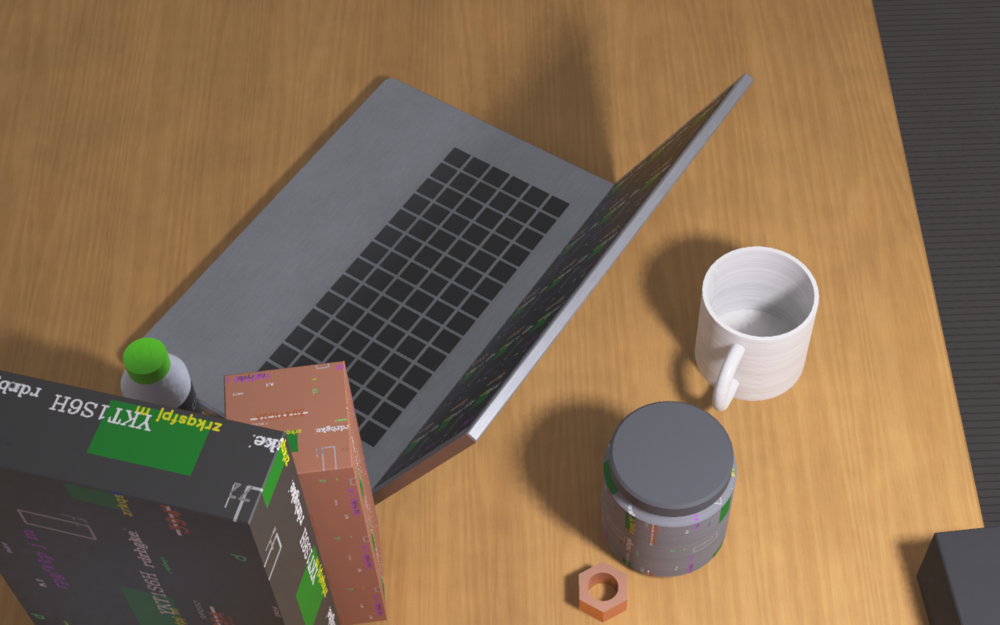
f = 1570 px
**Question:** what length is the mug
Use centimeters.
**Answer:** 11

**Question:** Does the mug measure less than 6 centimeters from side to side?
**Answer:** no

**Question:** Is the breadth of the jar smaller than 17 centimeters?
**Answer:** yes

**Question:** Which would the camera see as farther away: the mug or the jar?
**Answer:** mug

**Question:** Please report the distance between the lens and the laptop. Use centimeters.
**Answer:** 122

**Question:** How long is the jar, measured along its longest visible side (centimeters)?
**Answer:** 12

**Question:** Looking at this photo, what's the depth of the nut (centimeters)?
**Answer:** 107

